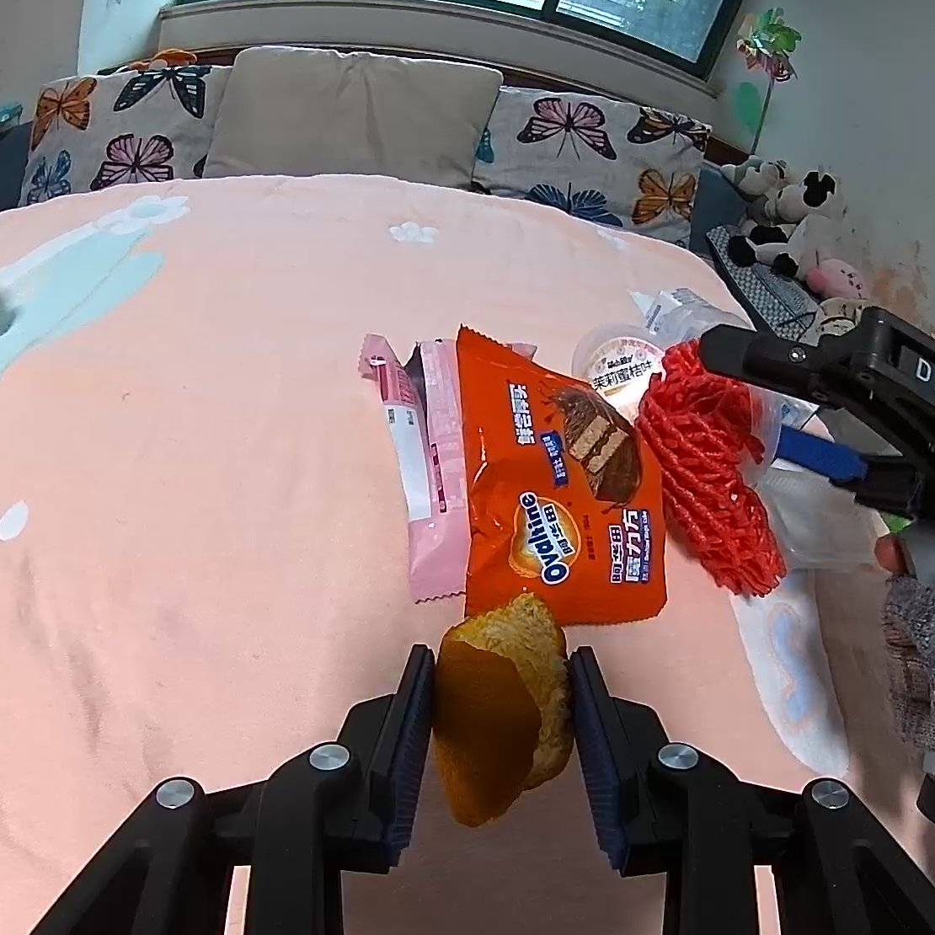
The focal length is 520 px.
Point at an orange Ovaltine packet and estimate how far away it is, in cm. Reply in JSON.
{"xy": [562, 480], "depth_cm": 18.8}
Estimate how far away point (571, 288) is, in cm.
37.0
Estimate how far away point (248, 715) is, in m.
0.143
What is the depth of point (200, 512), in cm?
18.1
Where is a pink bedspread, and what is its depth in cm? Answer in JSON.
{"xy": [126, 560], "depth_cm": 16.0}
